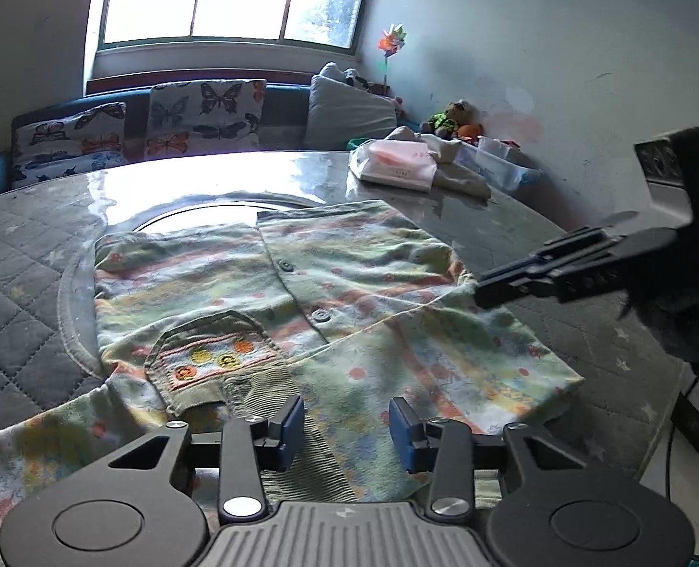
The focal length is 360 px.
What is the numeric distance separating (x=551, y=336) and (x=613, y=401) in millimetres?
90

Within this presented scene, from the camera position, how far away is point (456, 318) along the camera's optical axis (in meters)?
0.265

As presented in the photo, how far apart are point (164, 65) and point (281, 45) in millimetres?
908

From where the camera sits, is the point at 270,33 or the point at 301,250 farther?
the point at 270,33

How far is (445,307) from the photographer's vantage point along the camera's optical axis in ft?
0.883

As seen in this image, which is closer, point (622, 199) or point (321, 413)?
point (321, 413)

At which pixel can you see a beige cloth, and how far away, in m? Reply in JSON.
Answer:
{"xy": [460, 173], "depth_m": 0.661}

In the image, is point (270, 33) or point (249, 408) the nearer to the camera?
point (249, 408)

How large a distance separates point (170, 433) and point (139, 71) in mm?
2647

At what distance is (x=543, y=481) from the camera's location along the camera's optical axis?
0.058 metres

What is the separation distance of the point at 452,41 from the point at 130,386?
2551 millimetres

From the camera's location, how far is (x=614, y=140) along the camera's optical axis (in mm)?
1269

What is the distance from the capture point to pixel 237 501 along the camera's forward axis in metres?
0.059

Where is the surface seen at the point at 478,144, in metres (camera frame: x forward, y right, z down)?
(1.730, 0.683, -0.759)

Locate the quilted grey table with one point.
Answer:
(9, 293)

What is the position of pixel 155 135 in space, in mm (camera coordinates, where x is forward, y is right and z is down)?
(1486, -960, -762)

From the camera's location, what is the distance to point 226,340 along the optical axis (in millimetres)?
225

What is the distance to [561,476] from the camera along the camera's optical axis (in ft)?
0.190

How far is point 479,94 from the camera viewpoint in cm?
187.1

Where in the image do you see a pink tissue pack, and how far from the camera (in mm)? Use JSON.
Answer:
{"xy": [393, 164], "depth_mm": 553}
